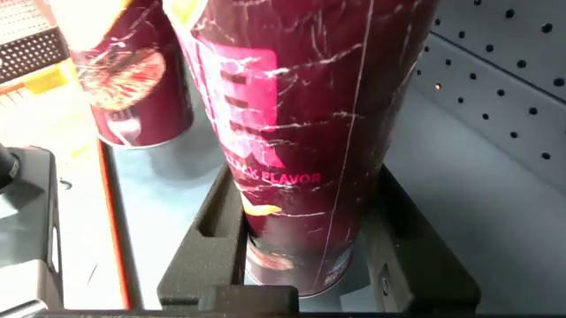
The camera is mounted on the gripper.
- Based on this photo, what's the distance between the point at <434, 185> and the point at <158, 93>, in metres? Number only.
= 0.210
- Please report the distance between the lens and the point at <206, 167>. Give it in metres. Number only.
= 0.244
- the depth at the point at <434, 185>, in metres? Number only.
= 0.225
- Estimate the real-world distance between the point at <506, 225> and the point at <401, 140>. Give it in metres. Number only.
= 0.098
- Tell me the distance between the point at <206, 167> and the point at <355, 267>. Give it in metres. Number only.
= 0.140
